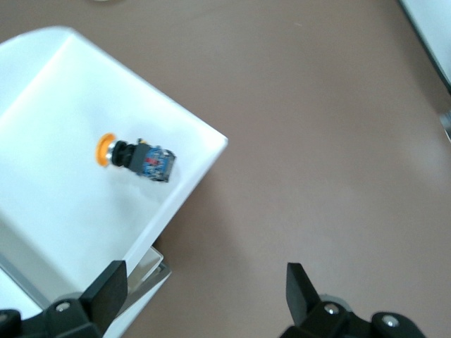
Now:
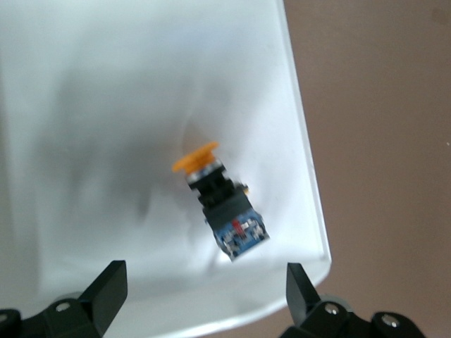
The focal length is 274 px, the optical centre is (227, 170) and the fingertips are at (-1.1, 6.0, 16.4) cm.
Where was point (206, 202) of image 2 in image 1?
[124, 164]
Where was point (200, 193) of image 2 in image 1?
[118, 162]
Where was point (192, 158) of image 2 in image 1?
[98, 146]
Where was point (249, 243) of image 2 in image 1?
[163, 162]
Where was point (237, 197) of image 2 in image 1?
[138, 147]
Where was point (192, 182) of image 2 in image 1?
[110, 159]
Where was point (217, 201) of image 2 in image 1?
[129, 158]
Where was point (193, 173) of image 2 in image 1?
[107, 154]
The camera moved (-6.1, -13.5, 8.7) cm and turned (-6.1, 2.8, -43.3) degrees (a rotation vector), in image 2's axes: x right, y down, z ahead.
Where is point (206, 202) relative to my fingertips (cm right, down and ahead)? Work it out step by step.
In image 1: (124, 164)
Lens distortion: small
Without the rotation = (124, 164) rotated by (6.1, -2.8, 43.3) degrees = (152, 60)
Disparity in y = 60 - 202 = -142 px
Pixels from centre = 60 - 170 = -110 px
Depth = (focal length * move down - pixels from centre * move ahead) / disparity = (274 * (-13.5) - (-110) * 8.7) / (-142) = (-3699 - (-957)) / (-142) = -2742 / (-142) = 19.3 cm
Right of the camera = (x - centre x) * depth / focal length = (206 - 227) * 19.3 / 274 = -1.5 cm
Down from the camera = (y - centre y) * depth / focal length = (202 - 170) * 19.3 / 274 = 2.3 cm
From the fingertips = (right, down, depth) - fingertips = (-1.5, 2.3, 19.3) - (-1.1, 6.0, 16.4) = (-0.4, -3.7, 2.9) cm
Between the fingers? no
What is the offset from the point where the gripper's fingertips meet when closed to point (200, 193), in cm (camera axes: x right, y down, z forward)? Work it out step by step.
In image 1: (118, 162)
Lens distortion: small
Without the rotation = (118, 162) rotated by (6.1, -2.8, 43.3) degrees = (148, 54)
Disparity in y = 54 - 193 = -139 px
Pixels from centre = 54 - 170 = -116 px
Depth = (focal length * move down - pixels from centre * move ahead) / disparity = (274 * (-13.5) - (-116) * 8.7) / (-139) = (-3699 - (-1009.2)) / (-139) = -2689.8 / (-139) = 19.4 cm
Right of the camera = (x - centre x) * depth / focal length = (200 - 227) * 19.4 / 274 = -1.9 cm
Down from the camera = (y - centre y) * depth / focal length = (193 - 170) * 19.4 / 274 = 1.6 cm
From the fingertips = (right, down, depth) - fingertips = (-1.9, 1.6, 19.4) - (-1.1, 6.0, 16.4) = (-0.8, -4.4, 3.0) cm
Between the fingers? no
